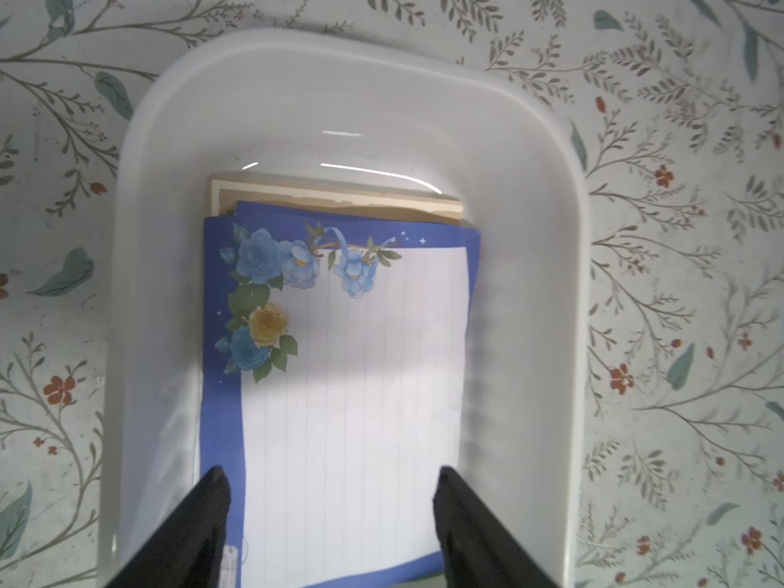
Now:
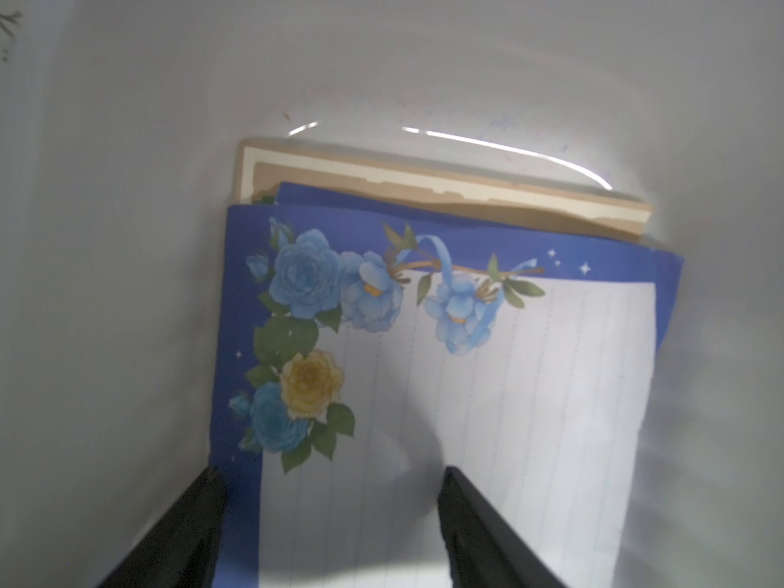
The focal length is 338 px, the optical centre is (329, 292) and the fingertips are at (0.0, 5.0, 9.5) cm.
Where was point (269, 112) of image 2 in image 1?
[225, 156]
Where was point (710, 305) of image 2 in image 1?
[499, 257]
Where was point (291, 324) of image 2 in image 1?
[252, 288]
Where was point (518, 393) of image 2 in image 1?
[393, 318]
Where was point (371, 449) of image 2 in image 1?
[309, 362]
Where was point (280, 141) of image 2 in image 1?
[235, 174]
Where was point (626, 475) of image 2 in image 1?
[461, 362]
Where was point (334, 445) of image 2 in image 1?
[286, 362]
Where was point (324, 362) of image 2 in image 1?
[275, 310]
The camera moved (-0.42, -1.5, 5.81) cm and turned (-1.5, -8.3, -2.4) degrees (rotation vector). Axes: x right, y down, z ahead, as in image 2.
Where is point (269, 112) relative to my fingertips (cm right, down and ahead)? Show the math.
In image 1: (225, 156)
Lens distortion: small, but non-square pixels can throw off triangulation
Depth ≈ 9.5 cm
Right of the camera ≈ -1.7 cm
Down from the camera ≈ -4.8 cm
From the fingertips = (right, down, depth) − fingertips = (-1.7, -4.8, 9.5) − (0.0, 5.0, 9.5) = (-1.7, -9.8, 0.0) cm
Would the fingertips close on that exact spot? no
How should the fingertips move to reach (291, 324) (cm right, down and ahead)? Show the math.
In image 1: (252, 288)
Lens distortion: small
Corrected for the turn = (252, 288) rotated by (1.5, 8.3, 2.4) degrees = (303, 277)
Shift in y = 277 − 324 = -47 px
Pixels from centre = 277 − 292 = -15 px
Depth = (focal length × move down − pixels from centre × move ahead) / shift = (338 × (-1.5) − (-15) × 5.81) / (-47) = (-507 − (-87.15)) / (-47) = -419.85 / (-47) = 8.9 cm
Right of the camera = (x − centre x) × depth / focal length = (291 − 329) × 8.9 / 338 = -1.0 cm
Down from the camera = (y − centre y) × depth / focal length = (324 − 292) × 8.9 / 338 = 0.8 cm
From the fingertips = (right, down, depth) − fingertips = (-1.0, 0.8, 8.9) − (0.0, 5.0, 9.5) = (-1.0, -4.2, -0.6) cm
Would the fingertips close on that exact spot? no
